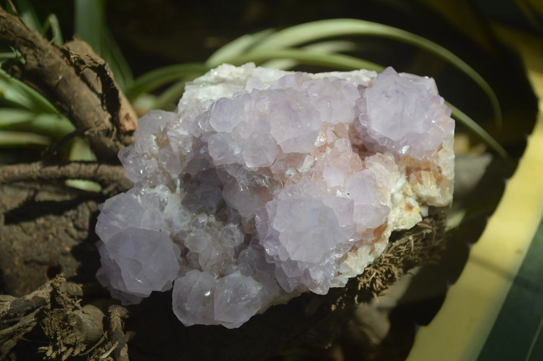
Question: Could you estimate how far the pale violet crystal is from the camera in centimeters? Reply in plain English.
Answer: The depth of the pale violet crystal is 16.9 cm.

Question: I'd like the real length of the pale violet crystal, please. (Unit: centimeters) Reply in plain English.
Answer: The physical length of the pale violet crystal comes to roughly 12.0 cm.

